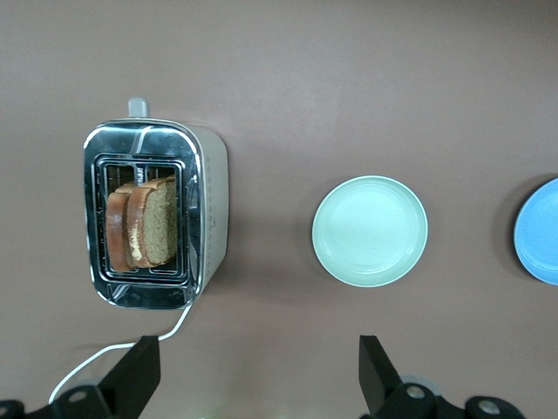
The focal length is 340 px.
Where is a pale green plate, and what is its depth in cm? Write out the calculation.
Pixel: (370, 230)
Opposite edges: (311, 231), (427, 231)
Size in the image = 427 - 311 = 116 px
True size ≈ 20.1 cm
Depth = focal length · true size / size in the image = 340 · 20.1 / 116 = 58.9 cm
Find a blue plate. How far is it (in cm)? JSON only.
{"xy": [540, 230], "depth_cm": 58.8}
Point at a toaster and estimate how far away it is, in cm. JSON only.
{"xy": [211, 201], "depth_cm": 46.1}
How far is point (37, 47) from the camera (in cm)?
56.3
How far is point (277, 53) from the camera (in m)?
0.552
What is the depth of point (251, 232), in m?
0.613
